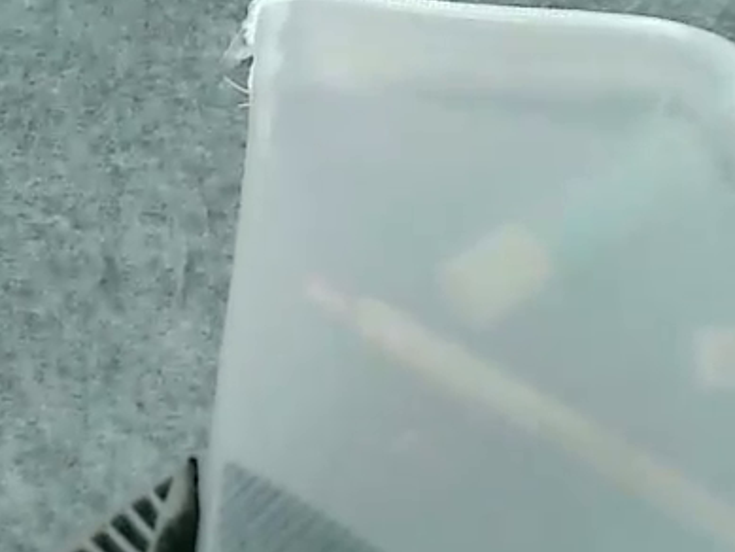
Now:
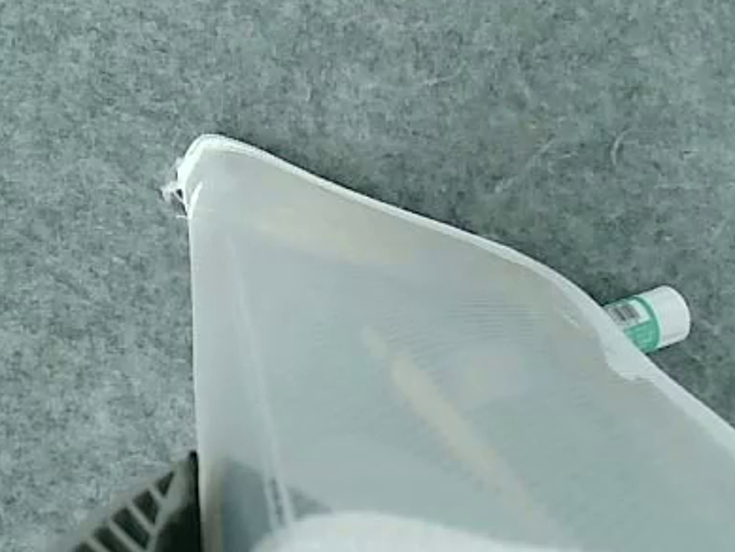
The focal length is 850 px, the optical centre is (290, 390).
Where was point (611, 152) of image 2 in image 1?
hidden
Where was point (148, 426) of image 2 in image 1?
[73, 472]
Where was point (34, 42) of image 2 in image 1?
out of view
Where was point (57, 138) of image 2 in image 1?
out of view
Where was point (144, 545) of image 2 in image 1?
on the gripper
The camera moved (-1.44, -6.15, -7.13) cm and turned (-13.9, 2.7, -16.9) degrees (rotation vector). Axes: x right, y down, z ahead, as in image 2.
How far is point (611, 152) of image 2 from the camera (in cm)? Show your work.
Same point in image 1: hidden, so can't triangulate
Estimated depth ≈ 31.2 cm
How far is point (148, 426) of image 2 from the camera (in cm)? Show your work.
Same point in image 1: (73, 472)
Lens distortion: small
With the camera's turn undone = (73, 472) rotated by (13.9, -2.7, 16.9) degrees = (42, 192)
Disparity in y = 192 − 426 = -234 px
Pixels from centre = 192 − 390 = -198 px
Depth = (focal length × move down − pixels from centre × move ahead) ÷ disparity = (850 × (-6.15) − (-198) × (-7.13)) ÷ (-234) = (-5227.5 − 1411.74) ÷ (-234) = -6639.24 ÷ (-234) = 28.4 cm
